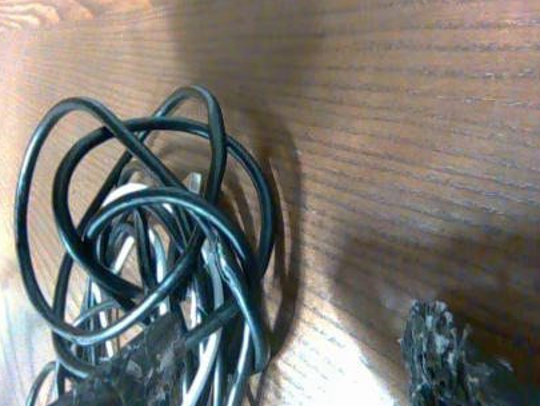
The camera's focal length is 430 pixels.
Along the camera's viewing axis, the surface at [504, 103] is 3.5 inches out.
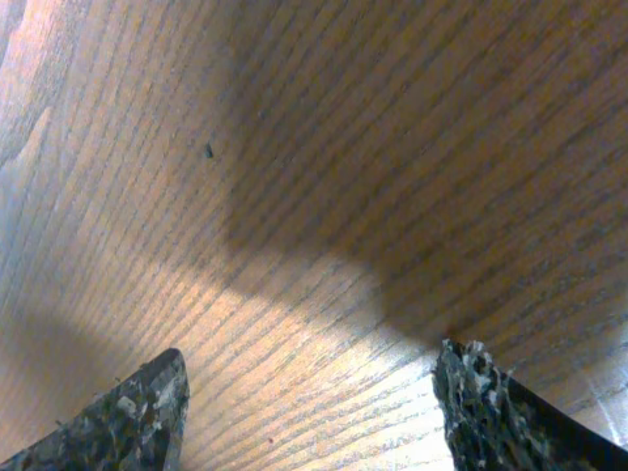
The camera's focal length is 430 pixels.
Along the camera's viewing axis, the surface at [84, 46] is 4.4 inches out.
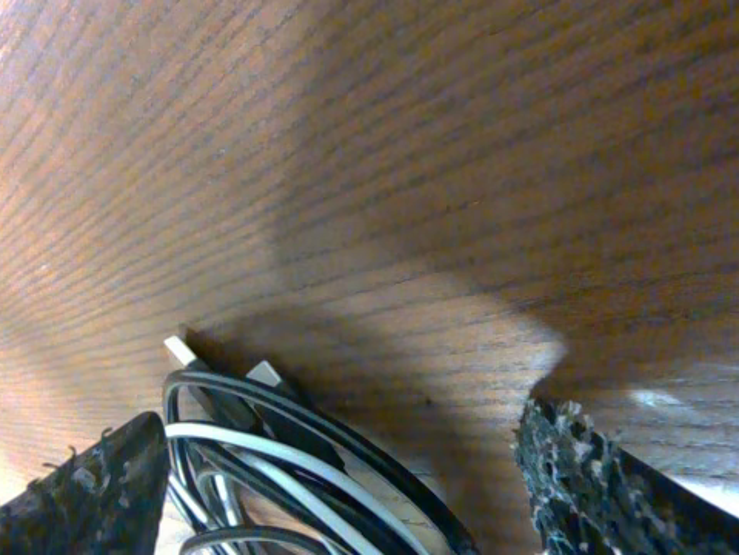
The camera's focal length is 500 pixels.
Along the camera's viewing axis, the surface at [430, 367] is 4.0 inches out.
